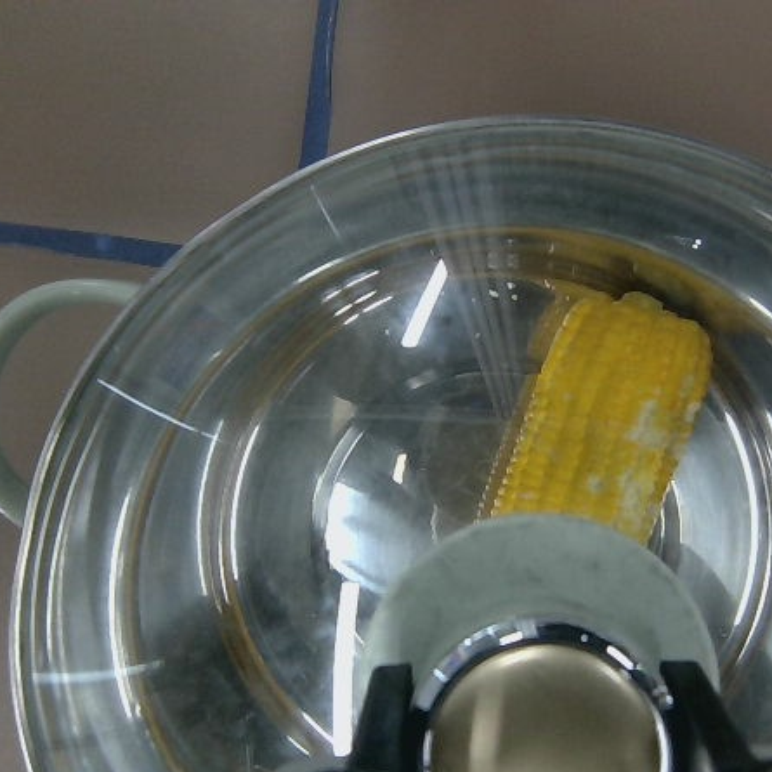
**Question:** fingertips to the corn near [611, 417], forward component along the tool axis only?
**Answer:** 0.086 m.

**Question:** Is the corn near [611, 417] right of the gripper or left of it?
**Answer:** Right.

